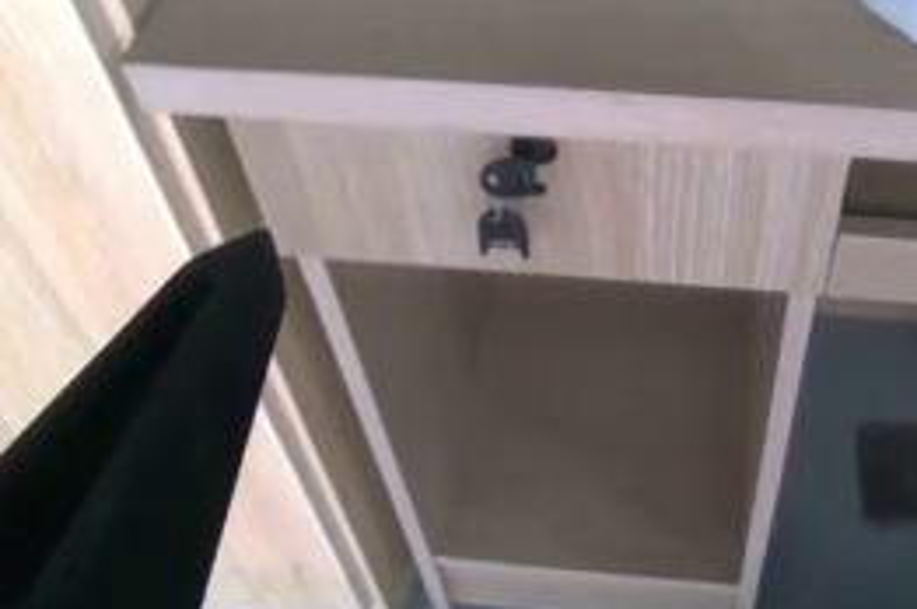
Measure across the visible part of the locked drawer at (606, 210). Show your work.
Real span ≈ 28.9 cm
Edges: (253, 187), (836, 225)
Span in the image = √((836 − 253)² + (225 − 187)²) = 584 px
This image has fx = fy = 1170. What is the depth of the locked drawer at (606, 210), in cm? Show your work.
Distance = focal length × real span ÷ span in the image = 1170 × 28.9 ÷ 584 = 57.9 cm
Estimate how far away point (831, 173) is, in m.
0.538
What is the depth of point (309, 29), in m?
0.517
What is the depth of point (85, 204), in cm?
58.1
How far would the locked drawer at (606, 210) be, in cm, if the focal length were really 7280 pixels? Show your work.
Distance = focal length × real span ÷ span in the image = 7280 × 28.9 ÷ 584 = 360.3 cm
